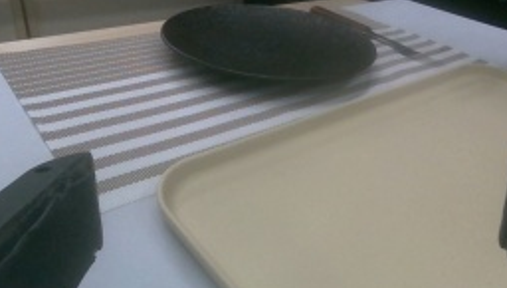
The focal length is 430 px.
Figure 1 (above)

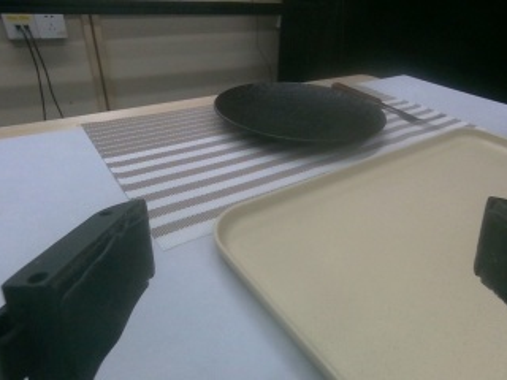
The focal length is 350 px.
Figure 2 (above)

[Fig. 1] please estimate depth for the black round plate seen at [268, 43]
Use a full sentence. The camera is separated from the black round plate seen at [268, 43] by 0.452 m.
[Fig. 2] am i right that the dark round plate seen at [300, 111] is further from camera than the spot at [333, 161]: Yep.
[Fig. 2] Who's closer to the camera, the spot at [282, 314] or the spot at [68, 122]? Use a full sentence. Of the spot at [68, 122] and the spot at [282, 314], the one nearer the lens is the spot at [282, 314].
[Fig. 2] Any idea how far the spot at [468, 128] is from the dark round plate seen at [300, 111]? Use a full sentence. The distance of the spot at [468, 128] from the dark round plate seen at [300, 111] is about 0.213 m.
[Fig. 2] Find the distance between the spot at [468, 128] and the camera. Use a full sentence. The distance between the lens and the spot at [468, 128] is 0.411 m.
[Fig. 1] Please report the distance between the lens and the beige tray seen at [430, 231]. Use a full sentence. From where the picture was taken, the beige tray seen at [430, 231] is about 0.235 m away.
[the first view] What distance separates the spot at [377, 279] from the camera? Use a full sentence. The estimated depth of the spot at [377, 279] from the camera is 0.203 m.
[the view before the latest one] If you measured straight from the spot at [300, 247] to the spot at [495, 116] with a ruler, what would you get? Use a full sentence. The actual distance between the spot at [300, 247] and the spot at [495, 116] is close to 0.242 m.
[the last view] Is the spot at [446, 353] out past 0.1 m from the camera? Yep.
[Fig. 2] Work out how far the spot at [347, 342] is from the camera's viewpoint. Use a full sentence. The distance from the camera to the spot at [347, 342] comes out to 0.174 m.
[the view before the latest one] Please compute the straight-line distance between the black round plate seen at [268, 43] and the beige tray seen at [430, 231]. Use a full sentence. Between the black round plate seen at [268, 43] and the beige tray seen at [430, 231], the distance is 0.278 m.
